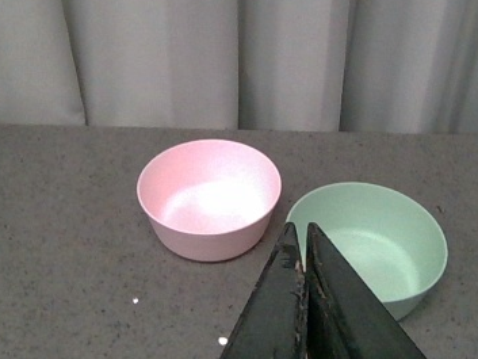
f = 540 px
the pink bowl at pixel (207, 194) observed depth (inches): 20
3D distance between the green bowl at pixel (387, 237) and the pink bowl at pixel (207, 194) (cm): 16
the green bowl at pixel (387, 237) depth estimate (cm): 44
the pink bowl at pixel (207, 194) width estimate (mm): 113
